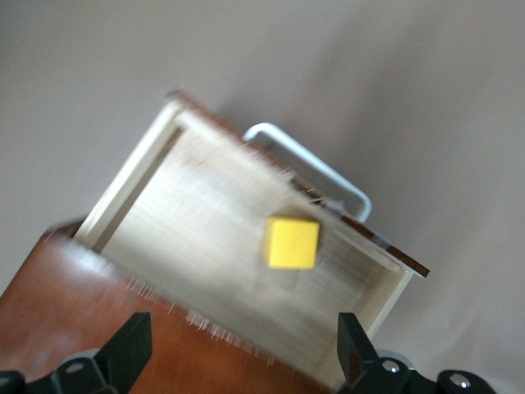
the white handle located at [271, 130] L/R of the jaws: right
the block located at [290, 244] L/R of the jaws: right
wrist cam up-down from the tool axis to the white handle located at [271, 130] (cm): 13.1 up
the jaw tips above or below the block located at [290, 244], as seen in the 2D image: below
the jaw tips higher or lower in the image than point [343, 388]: higher
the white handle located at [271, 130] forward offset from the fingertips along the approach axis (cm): 27.1
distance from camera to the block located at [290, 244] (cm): 35.5
